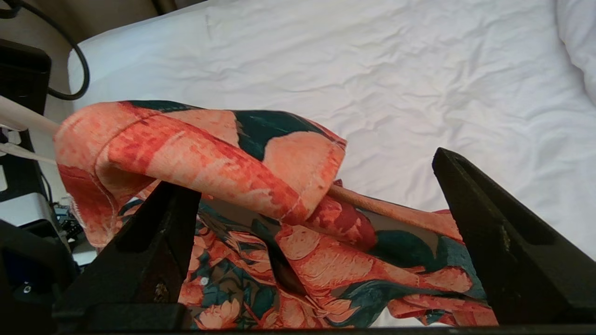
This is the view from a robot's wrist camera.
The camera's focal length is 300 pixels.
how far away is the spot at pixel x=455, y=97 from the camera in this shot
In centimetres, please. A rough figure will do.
Depth: 67 centimeters.

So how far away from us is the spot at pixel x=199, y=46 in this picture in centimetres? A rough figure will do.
Approximately 67 centimeters.

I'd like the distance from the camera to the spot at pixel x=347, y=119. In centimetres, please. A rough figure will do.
It's about 62 centimeters away.

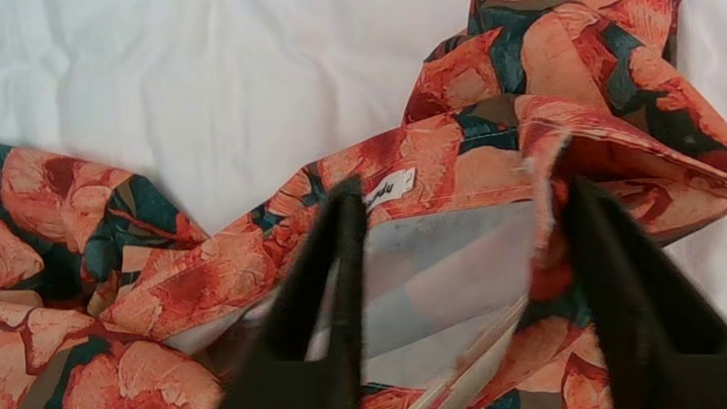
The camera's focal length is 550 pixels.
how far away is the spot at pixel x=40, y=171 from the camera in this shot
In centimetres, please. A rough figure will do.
Depth: 37 centimeters.

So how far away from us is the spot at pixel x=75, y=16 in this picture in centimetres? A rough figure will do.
Approximately 37 centimeters.

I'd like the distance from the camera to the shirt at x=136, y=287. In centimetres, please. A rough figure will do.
It's about 34 centimeters away.

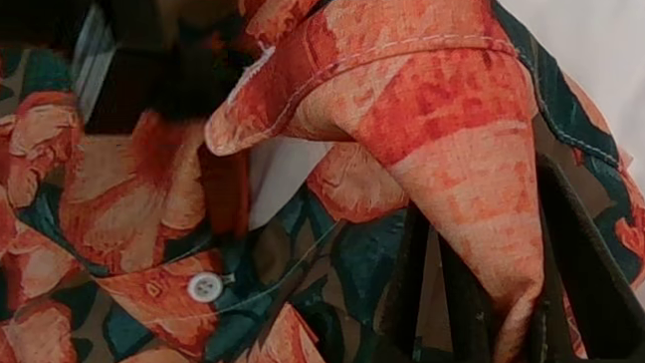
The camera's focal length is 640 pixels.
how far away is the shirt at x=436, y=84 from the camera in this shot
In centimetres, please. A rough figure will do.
Depth: 9 centimeters.

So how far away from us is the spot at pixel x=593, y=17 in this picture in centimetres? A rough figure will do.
Approximately 29 centimeters.

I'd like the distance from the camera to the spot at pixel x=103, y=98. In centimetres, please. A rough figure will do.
It's about 21 centimeters away.

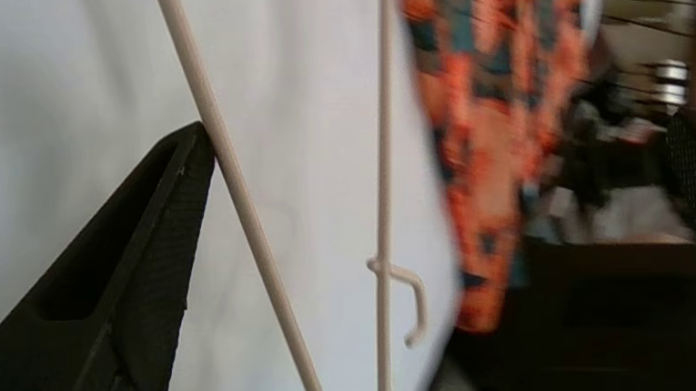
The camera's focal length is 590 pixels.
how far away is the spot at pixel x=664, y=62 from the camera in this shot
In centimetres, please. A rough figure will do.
Depth: 155 centimeters.

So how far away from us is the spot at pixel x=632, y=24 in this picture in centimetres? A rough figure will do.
Approximately 159 centimeters.

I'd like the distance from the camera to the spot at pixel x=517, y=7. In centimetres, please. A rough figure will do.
It's about 38 centimeters away.

